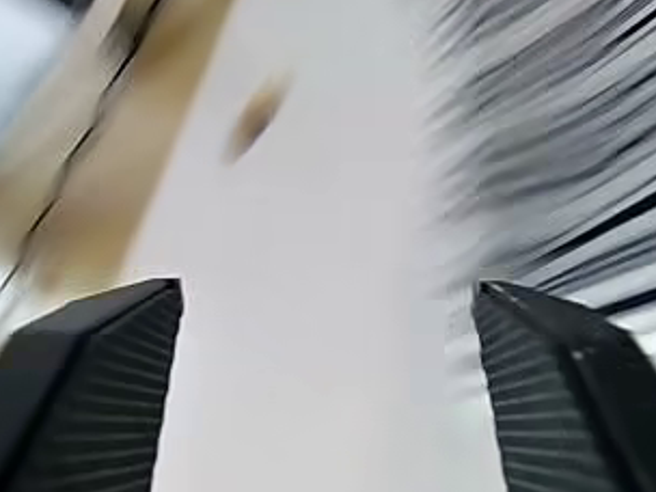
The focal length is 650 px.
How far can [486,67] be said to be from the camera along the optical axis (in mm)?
230

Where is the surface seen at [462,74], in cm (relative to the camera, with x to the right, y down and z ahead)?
(5.0, -6.3, 23.9)

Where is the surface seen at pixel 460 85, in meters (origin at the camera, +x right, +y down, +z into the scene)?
(0.048, -0.058, 0.238)

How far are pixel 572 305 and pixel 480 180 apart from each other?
126 millimetres

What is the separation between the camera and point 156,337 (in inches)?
3.64

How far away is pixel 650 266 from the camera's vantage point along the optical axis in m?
0.143

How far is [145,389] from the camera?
8.8 centimetres

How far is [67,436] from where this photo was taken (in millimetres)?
65

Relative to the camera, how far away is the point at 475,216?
200mm

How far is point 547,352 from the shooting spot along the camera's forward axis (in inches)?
2.79

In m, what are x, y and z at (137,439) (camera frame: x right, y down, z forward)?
(-0.024, 0.025, 0.083)

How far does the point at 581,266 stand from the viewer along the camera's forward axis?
0.159 m

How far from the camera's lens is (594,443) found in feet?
0.196
